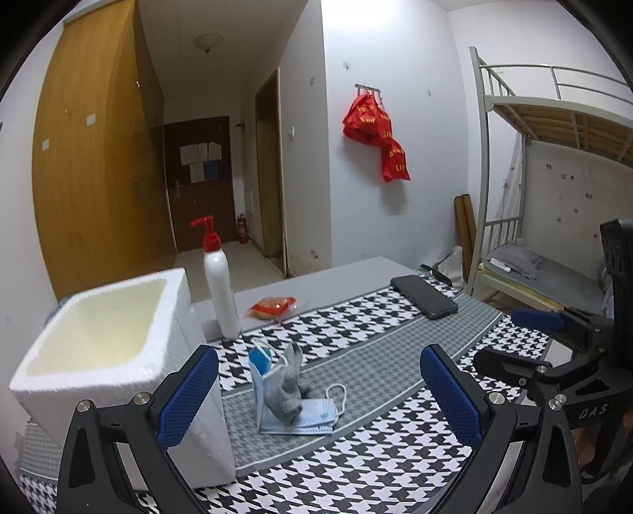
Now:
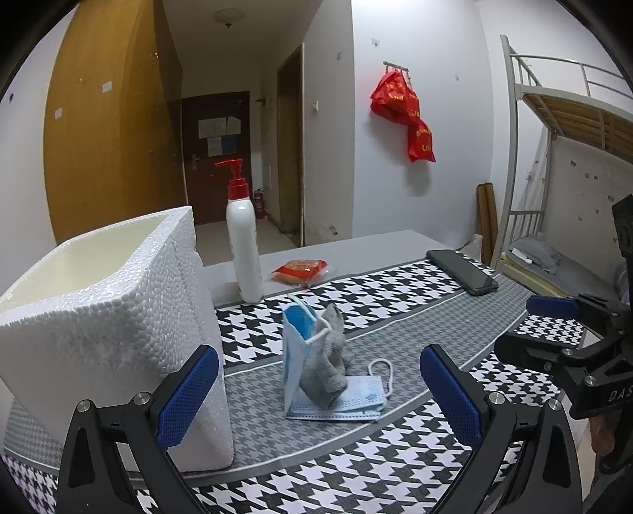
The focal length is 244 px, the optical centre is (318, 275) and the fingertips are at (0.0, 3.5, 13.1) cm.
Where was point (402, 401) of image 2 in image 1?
[353, 418]
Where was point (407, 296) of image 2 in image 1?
[367, 325]
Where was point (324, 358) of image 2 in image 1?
[279, 387]
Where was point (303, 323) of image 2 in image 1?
[262, 362]
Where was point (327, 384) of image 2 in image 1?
[283, 407]
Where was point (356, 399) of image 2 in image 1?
[312, 418]
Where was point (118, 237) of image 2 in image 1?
[125, 299]
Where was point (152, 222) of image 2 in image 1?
[154, 287]
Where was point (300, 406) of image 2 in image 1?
[269, 423]
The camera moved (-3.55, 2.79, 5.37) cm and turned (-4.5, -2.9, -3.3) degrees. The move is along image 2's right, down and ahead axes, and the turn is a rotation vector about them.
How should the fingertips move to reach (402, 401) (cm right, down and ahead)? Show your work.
Same point in image 1: (353, 418)
Lens distortion: too large to triangulate
Estimated depth ≈ 19.8 cm
Right of the camera ≈ 7.9 cm
Down from the camera ≈ 11.9 cm
From the fingertips = (right, down, depth) - fingertips = (7.9, 11.9, 19.8) - (0.0, 3.5, 13.1) = (7.9, 8.4, 6.7) cm
Is that point where the fingertips would close? no
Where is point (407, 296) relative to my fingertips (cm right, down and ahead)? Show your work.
Same point in image 1: (367, 325)
Lens distortion: too large to triangulate
Estimated depth ≈ 35.5 cm
Right of the camera ≈ 13.6 cm
Down from the camera ≈ 3.3 cm
From the fingertips = (right, down, depth) - fingertips = (13.6, 3.3, 35.5) - (0.0, 3.5, 13.1) = (13.6, -0.2, 22.4) cm
Is that point where the fingertips would close? no
